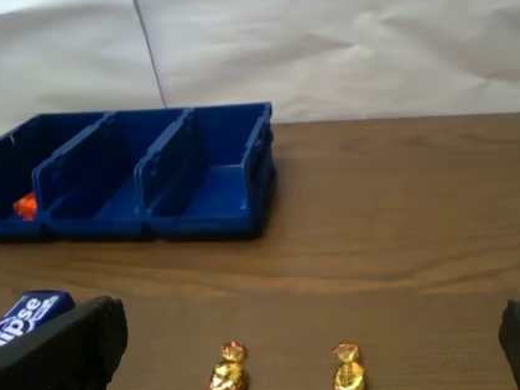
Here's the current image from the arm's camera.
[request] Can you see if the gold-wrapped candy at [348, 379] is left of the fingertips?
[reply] No.
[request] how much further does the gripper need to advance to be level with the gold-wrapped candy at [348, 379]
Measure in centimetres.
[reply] 8.6 centimetres.
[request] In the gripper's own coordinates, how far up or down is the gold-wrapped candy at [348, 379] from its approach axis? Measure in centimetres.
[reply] Down by 15.2 centimetres.
